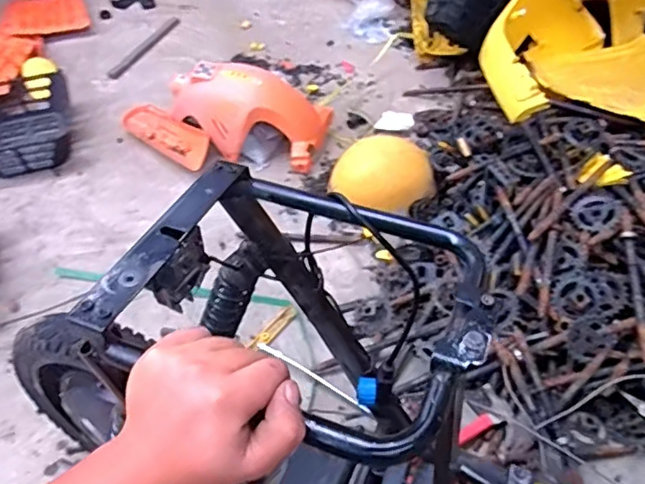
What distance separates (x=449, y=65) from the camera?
194.0cm

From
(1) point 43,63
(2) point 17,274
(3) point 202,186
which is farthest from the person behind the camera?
(1) point 43,63

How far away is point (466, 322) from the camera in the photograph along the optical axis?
1.296 feet

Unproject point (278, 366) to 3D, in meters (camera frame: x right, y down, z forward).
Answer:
(-0.028, 0.080, 0.361)

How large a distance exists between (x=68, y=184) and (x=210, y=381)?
1.375 m

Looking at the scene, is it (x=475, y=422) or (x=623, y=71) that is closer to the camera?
(x=475, y=422)

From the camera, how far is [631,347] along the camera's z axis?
3.472 ft

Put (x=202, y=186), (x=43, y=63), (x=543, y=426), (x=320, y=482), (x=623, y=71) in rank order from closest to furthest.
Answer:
(x=202, y=186)
(x=320, y=482)
(x=543, y=426)
(x=623, y=71)
(x=43, y=63)

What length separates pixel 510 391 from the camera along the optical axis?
3.491 feet

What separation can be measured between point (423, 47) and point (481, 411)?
1.394m

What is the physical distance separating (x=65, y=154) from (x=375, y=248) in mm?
991

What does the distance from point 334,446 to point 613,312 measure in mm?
925

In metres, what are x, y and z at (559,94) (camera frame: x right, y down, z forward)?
(0.617, -0.384, 1.466)

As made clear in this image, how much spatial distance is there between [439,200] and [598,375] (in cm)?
58.2

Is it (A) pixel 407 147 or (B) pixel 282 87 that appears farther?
(B) pixel 282 87

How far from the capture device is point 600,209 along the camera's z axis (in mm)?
1148

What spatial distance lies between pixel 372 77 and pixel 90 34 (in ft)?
3.677

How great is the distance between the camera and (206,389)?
33.5 cm

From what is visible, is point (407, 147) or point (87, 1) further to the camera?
point (87, 1)

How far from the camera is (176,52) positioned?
82.38 inches

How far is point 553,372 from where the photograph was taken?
111.2 centimetres

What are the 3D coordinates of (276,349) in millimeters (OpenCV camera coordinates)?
(-95, 221, 1154)

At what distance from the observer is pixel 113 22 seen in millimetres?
2272
